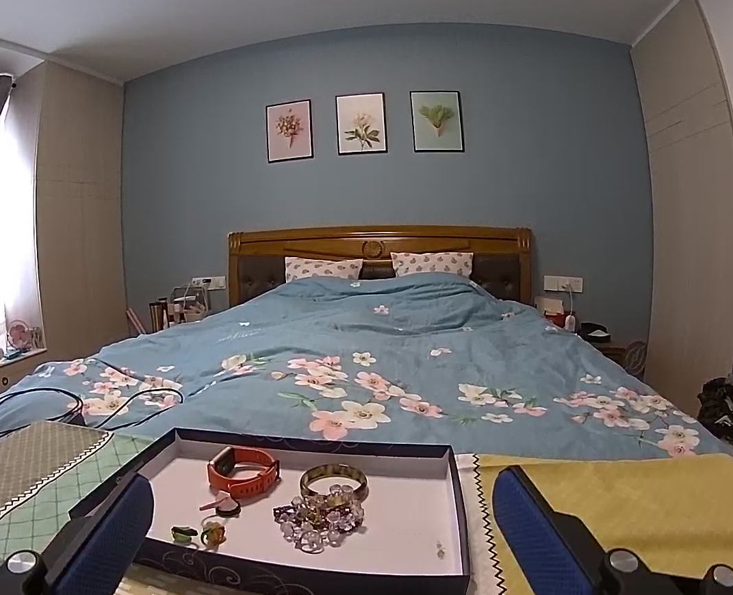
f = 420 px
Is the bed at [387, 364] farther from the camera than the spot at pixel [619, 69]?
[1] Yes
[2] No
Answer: 2
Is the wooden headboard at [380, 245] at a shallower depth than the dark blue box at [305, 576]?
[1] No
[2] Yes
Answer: 1
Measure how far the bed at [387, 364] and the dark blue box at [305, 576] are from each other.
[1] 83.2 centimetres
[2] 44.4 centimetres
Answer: 1
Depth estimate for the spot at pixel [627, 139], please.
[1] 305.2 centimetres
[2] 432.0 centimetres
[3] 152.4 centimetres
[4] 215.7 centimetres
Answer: 4
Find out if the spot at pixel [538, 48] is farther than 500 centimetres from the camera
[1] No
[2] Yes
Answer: 1
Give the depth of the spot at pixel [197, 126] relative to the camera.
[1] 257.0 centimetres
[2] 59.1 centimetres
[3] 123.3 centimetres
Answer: 1
